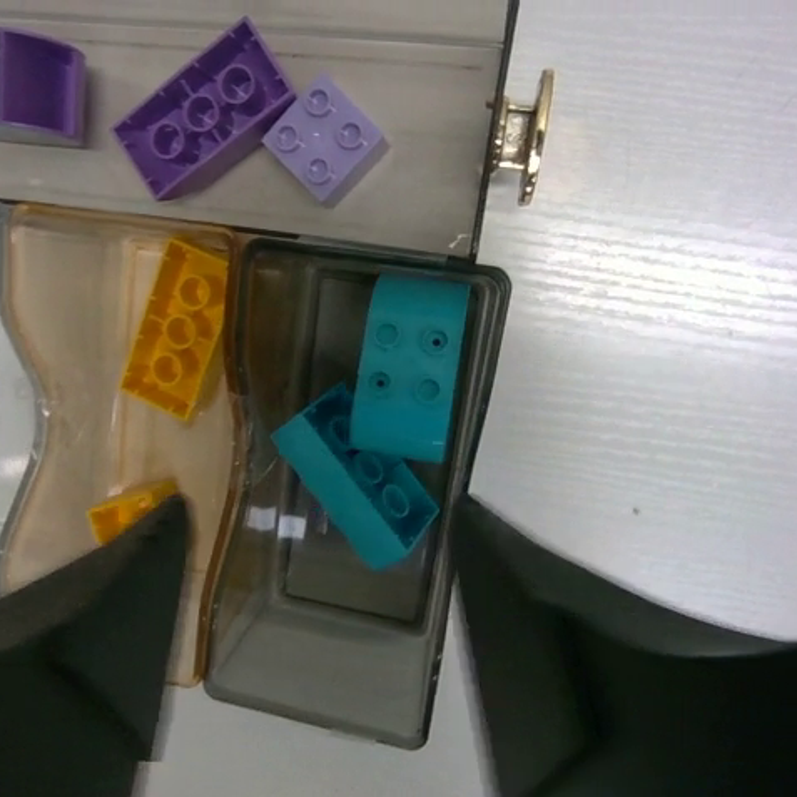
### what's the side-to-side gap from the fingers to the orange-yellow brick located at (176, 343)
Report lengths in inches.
2.2 in left

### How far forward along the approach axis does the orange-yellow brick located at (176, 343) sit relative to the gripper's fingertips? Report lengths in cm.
10.4 cm

